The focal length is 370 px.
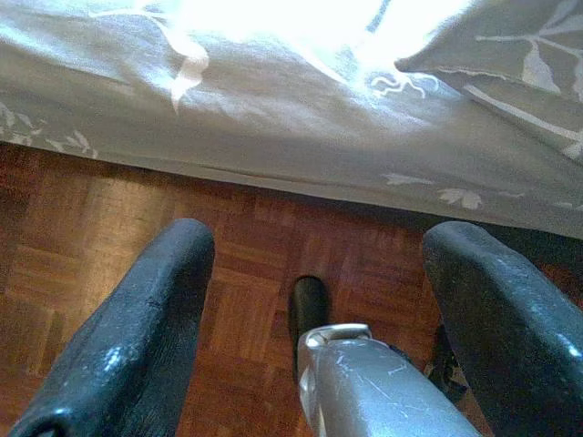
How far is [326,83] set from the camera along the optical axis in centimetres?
26.1

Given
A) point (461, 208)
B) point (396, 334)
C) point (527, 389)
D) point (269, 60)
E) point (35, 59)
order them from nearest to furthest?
point (527, 389) < point (269, 60) < point (35, 59) < point (461, 208) < point (396, 334)

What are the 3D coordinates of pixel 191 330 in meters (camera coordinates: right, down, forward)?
(-0.022, 0.025, 0.081)

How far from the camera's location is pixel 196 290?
85 mm

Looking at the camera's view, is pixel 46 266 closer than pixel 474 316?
No

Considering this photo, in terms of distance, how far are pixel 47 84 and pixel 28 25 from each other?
0.046 metres

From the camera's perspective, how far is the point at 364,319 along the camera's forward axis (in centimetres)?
66.2

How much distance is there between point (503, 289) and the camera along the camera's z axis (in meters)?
0.069

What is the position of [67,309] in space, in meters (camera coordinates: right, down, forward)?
(-0.419, 0.176, 0.683)

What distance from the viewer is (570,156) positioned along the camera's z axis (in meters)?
0.246

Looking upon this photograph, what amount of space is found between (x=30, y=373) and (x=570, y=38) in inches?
35.12

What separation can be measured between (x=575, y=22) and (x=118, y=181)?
69.3 cm

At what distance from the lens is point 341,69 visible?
258mm

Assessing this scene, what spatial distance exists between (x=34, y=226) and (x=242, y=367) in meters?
0.481

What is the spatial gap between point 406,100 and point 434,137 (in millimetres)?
34

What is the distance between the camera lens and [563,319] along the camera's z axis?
0.061 meters

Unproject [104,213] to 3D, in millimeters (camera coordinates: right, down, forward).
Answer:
(-352, -6, 688)

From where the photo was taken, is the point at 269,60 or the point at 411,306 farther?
the point at 411,306

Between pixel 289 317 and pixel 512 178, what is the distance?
0.463 m

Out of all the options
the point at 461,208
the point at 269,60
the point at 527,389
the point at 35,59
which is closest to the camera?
the point at 527,389

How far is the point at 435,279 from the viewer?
0.097m

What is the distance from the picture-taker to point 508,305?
0.220ft

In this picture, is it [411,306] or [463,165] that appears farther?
[411,306]
